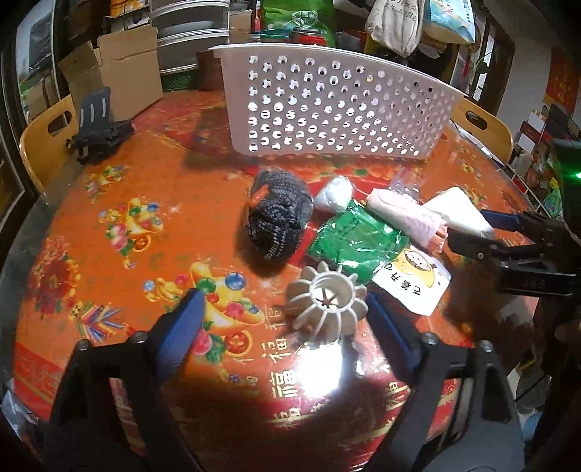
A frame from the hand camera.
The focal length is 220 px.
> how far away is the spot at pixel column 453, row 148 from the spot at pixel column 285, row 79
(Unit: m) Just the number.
0.412
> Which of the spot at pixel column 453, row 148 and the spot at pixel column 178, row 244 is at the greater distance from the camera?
spot at pixel column 453, row 148
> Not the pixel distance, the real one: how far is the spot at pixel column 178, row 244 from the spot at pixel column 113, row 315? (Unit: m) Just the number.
0.084
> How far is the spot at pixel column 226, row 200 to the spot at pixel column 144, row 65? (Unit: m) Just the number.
0.495
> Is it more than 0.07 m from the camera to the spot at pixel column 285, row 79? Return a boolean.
true
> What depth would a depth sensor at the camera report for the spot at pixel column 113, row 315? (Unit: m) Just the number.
0.127
